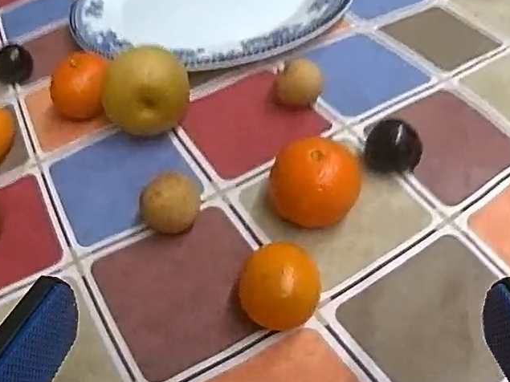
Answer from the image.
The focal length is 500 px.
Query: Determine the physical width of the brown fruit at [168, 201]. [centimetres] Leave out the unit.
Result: 2.6
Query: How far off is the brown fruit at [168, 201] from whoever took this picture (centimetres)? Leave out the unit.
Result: 20.5
